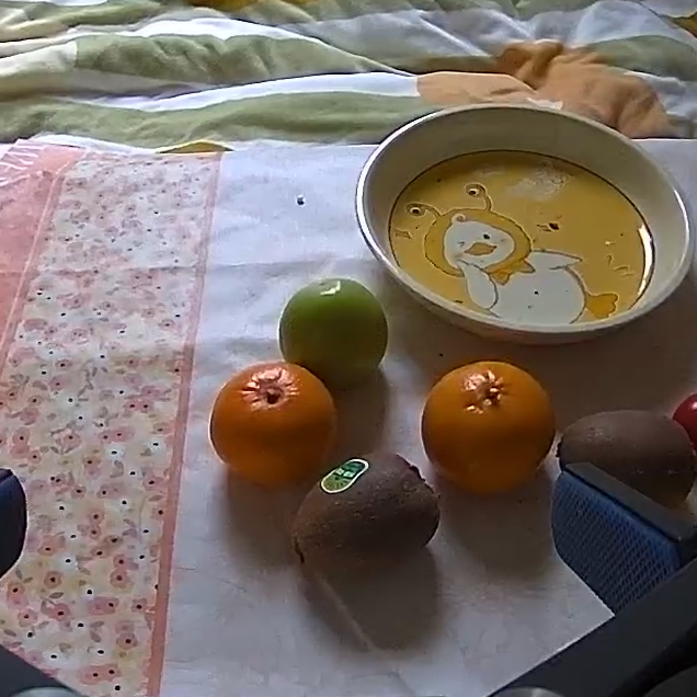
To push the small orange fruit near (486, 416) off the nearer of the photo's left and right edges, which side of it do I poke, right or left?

left

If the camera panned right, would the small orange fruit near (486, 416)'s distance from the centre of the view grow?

no

